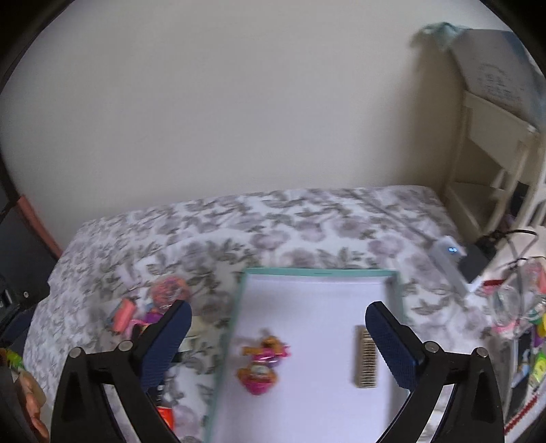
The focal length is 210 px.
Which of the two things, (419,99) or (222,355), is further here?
(419,99)

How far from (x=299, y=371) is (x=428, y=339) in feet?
0.617

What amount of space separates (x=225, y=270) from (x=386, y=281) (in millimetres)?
268

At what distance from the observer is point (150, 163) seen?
0.474 metres

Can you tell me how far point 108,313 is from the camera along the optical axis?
0.317 m

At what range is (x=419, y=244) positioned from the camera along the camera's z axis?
12.71 inches

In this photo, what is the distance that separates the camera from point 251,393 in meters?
0.192

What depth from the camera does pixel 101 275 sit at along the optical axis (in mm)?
397

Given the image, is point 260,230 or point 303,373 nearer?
point 303,373

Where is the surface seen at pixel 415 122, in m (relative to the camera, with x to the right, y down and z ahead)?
(0.318, -0.270, 0.347)

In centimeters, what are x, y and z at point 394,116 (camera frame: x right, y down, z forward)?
(25.8, -27.2, 34.9)

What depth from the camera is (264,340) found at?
0.808ft

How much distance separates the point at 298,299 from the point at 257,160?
32.5cm

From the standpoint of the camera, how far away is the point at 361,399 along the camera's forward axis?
18.5 cm

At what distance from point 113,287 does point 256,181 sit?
430 mm

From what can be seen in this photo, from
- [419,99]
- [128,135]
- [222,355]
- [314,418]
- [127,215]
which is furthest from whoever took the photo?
[127,215]

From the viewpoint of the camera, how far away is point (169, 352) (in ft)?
0.246

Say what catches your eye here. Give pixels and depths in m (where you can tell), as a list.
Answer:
- gold ribbed bar [366, 358]: 0.210 m
- pink-and-orange toy [262, 361]: 0.220 m
- floral bedspread [306, 218]: 0.411 m
- white shelf [498, 132]
